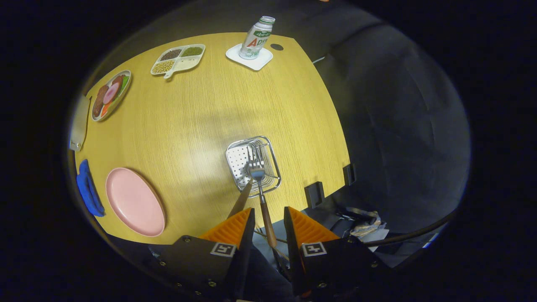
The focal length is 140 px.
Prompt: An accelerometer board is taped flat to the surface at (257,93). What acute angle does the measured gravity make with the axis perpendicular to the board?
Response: 0°

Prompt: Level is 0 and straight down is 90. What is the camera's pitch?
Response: 68°

